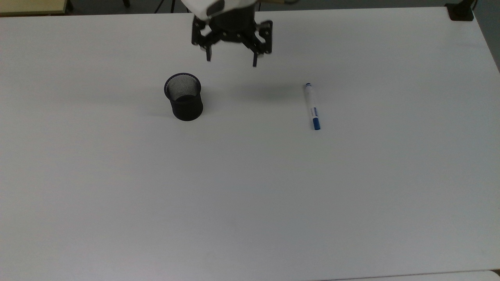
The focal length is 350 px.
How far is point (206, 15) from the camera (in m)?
0.510
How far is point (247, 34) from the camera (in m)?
0.618
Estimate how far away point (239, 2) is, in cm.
52.2
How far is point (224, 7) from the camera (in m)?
0.520
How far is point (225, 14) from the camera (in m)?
0.552
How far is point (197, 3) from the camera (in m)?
0.495
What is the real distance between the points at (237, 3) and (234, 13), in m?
0.026
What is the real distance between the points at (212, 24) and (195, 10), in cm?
11.1
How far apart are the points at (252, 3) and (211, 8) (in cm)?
8.0
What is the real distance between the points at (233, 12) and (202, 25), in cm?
9.5
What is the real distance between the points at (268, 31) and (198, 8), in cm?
15.5
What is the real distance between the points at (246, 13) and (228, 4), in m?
0.048
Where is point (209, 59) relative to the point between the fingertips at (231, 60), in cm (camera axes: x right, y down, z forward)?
-4.3, 0.0, -1.2
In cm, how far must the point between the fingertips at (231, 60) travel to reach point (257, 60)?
5.5
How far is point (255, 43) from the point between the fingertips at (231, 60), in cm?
6.5
